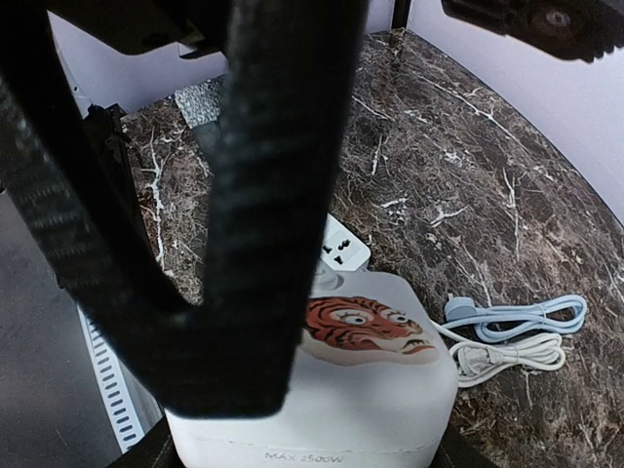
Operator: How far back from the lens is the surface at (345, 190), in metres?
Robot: 0.455 metres
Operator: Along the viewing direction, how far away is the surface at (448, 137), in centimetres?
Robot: 50.6 centimetres
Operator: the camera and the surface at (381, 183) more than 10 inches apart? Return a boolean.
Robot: true
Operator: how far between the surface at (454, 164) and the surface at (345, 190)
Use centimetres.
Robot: 18.6 centimetres
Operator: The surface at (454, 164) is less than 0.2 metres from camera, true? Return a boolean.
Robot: false
